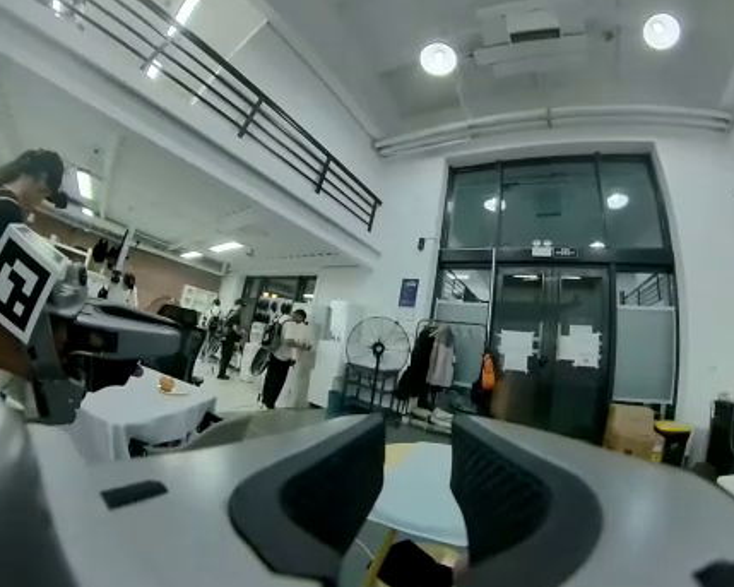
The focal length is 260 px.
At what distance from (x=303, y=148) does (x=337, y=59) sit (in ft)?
6.091

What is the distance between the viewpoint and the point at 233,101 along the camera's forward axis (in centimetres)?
260.9

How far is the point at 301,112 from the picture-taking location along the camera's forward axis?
331.3 centimetres

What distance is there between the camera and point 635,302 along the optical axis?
2205mm

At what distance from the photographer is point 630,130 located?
7.233 feet

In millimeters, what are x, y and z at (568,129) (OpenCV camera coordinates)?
(3052, -2655, 2838)

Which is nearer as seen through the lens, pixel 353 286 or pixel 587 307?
pixel 587 307

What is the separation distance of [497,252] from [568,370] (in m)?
1.964

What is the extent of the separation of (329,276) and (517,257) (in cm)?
341.0

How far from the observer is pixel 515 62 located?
2.507 metres

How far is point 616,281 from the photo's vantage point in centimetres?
239.8

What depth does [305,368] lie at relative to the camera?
4.221 m

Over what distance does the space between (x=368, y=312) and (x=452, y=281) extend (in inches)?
57.92

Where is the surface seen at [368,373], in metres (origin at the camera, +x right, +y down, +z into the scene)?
(0.006, 1.172, 3.689)

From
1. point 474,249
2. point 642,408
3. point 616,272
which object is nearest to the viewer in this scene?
point 642,408

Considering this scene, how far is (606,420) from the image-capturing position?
2.078m

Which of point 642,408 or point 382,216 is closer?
point 642,408
